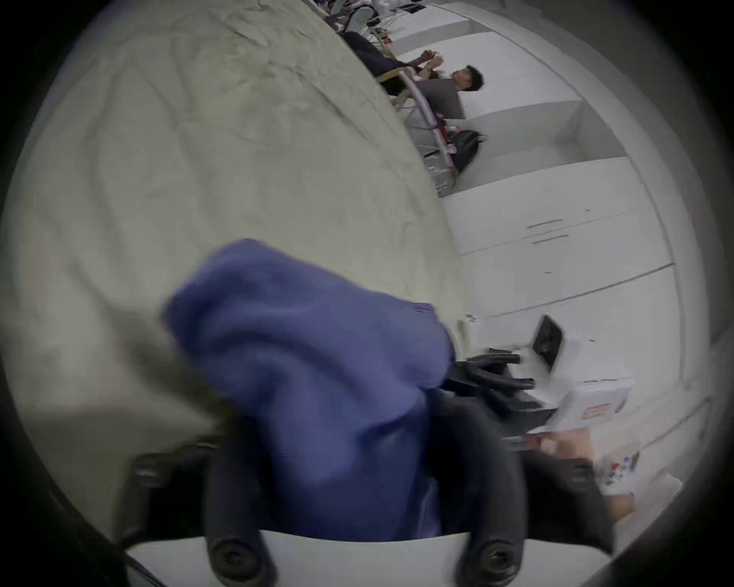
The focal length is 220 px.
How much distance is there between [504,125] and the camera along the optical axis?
1.34 m

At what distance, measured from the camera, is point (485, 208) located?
51.56 inches

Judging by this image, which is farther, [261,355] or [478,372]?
[478,372]

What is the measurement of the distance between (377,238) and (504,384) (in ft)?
0.56

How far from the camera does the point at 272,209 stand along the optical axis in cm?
10.1

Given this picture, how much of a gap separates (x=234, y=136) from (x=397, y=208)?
0.787 feet

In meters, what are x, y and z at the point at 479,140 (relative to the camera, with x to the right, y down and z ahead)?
(1.046, -1.447, 1.521)

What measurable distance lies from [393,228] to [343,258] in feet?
0.43

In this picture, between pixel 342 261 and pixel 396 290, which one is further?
pixel 396 290

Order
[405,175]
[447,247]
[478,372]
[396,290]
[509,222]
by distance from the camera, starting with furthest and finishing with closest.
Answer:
[509,222], [447,247], [405,175], [396,290], [478,372]

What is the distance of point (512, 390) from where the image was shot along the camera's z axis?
5.21 inches

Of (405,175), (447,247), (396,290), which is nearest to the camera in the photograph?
(396,290)

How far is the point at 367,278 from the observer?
0.17m

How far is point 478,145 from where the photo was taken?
1.54 m

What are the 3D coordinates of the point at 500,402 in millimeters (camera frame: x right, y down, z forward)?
(95, 77, 124)

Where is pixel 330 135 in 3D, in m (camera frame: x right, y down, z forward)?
(-0.035, -0.152, 0.170)

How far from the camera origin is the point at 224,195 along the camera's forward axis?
76 mm

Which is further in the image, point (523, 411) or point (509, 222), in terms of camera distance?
point (509, 222)

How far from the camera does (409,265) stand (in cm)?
27.7

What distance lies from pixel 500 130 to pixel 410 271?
226.3 cm

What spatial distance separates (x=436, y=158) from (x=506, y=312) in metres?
1.32

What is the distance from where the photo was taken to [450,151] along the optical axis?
44.60 inches

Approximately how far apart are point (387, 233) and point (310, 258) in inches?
5.33
